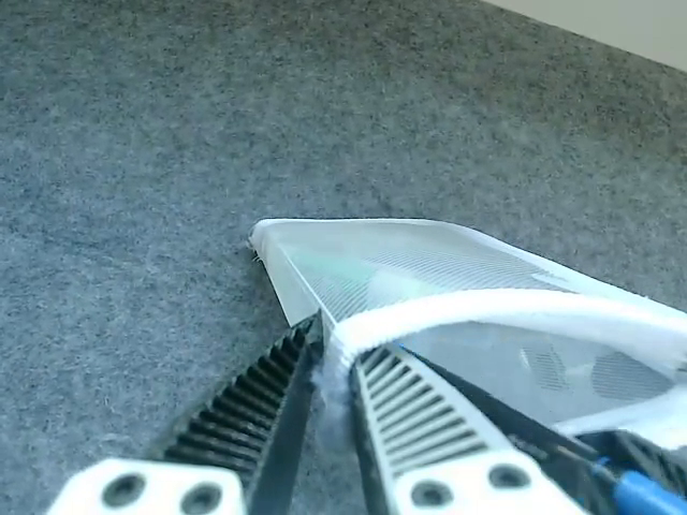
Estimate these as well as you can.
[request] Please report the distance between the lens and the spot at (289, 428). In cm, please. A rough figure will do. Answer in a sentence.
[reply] The distance from the camera to the spot at (289, 428) is 10 cm.
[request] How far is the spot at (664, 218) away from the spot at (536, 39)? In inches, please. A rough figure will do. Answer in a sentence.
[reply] The estimated distance from the spot at (536, 39) to the spot at (664, 218) is 7 in.
